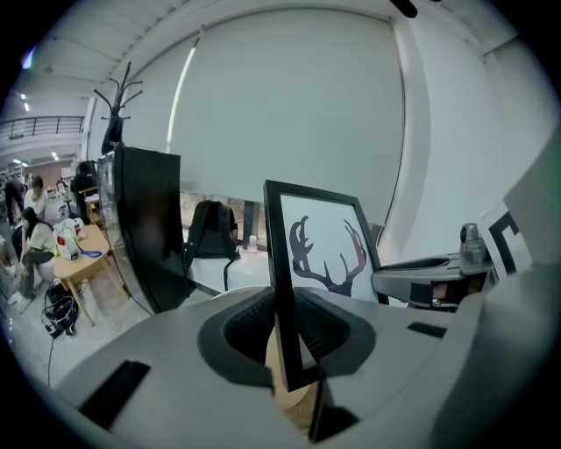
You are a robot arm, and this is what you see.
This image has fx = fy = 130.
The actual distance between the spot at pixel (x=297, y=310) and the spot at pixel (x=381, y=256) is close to 0.910 m.
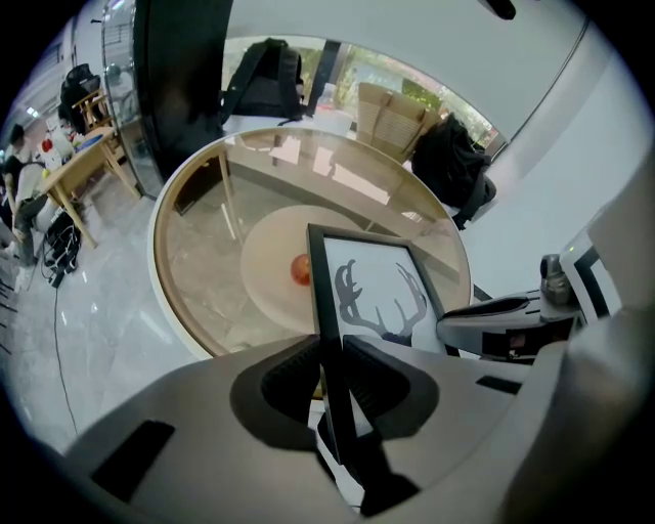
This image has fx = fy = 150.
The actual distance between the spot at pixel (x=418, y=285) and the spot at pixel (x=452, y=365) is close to 0.105 m.
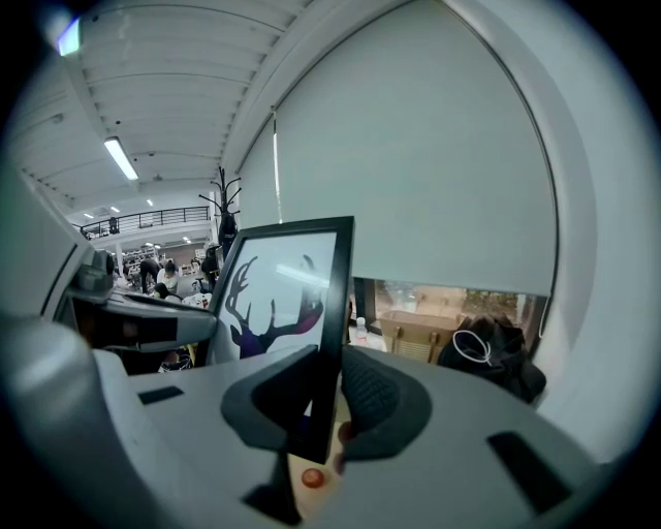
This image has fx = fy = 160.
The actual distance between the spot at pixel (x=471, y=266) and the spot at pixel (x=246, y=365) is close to 0.684 m.
